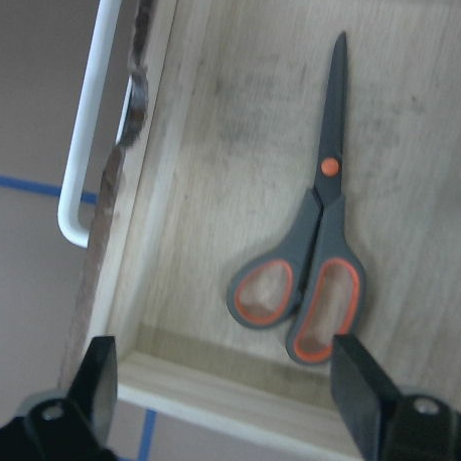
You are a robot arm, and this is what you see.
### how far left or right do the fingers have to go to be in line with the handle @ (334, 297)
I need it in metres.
0.074 metres right.

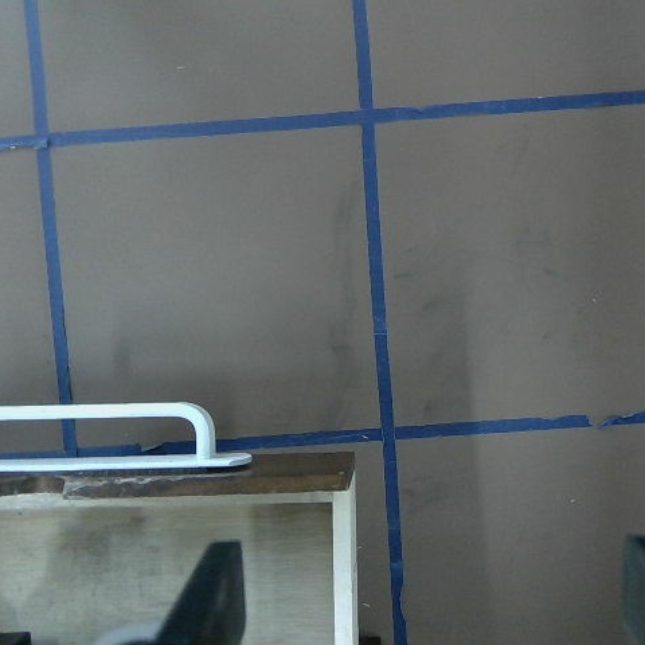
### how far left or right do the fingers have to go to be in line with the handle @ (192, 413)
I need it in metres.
0.114 metres left.

